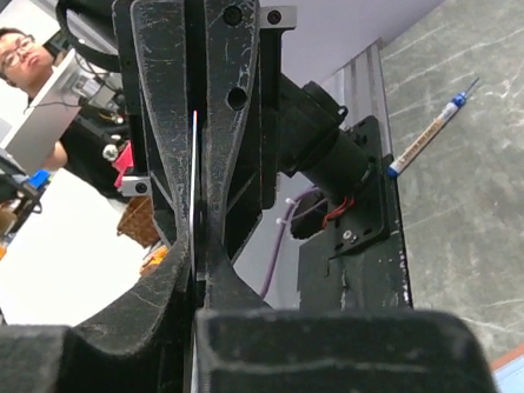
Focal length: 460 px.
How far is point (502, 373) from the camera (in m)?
0.272
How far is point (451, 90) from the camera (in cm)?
48.9
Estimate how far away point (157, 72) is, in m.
0.182
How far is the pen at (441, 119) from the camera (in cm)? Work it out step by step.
Actual size ≈ 13.2 cm
Edge pixels: (389, 176), (479, 79)
Apparent size = sqrt((479 - 389)^2 + (176 - 79)^2) = 132 px
Distance = focal length * actual size / apparent size = 460 * 13.2 / 132 = 46.0 cm
